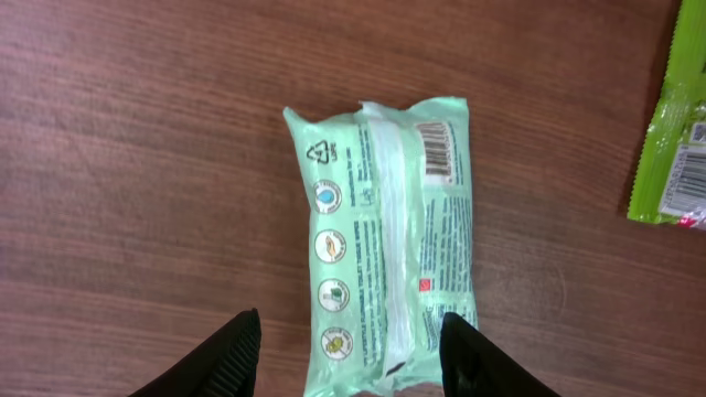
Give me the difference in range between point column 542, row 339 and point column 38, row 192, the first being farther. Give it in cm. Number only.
4.1
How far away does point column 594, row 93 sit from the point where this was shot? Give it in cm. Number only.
19.3
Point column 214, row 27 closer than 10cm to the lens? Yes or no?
no
